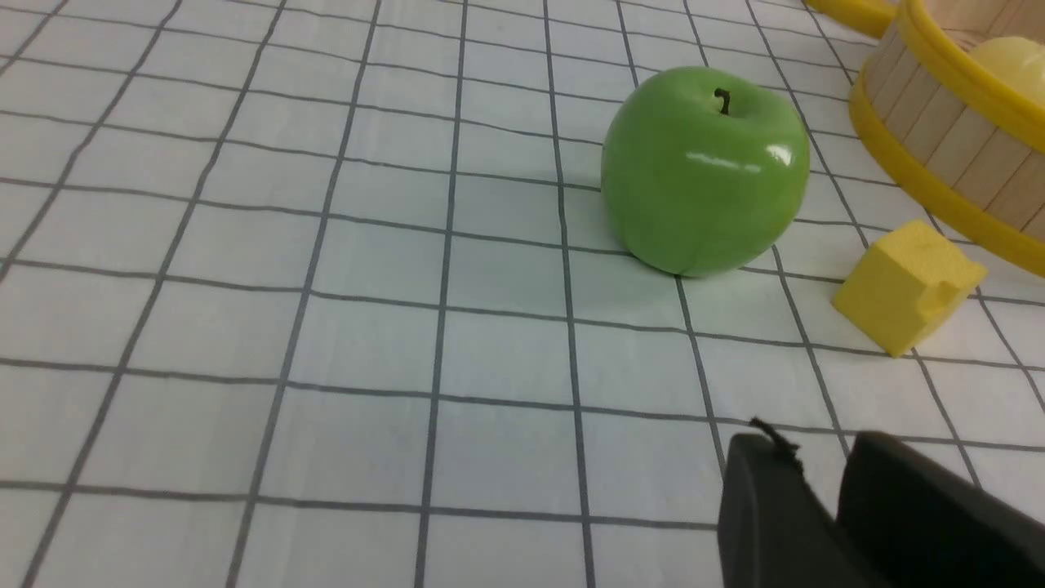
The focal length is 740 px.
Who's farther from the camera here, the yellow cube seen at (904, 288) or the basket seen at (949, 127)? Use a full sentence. Between the basket seen at (949, 127) and the yellow cube seen at (904, 288), the one that lies farther from the camera is the basket.
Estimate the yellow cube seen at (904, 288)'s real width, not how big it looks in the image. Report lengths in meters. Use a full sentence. The span of the yellow cube seen at (904, 288) from edge to edge is 0.048 meters.
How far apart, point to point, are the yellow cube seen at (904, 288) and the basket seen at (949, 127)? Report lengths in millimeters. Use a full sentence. Between the yellow cube seen at (904, 288) and the basket seen at (949, 127), the distance is 123 millimeters.
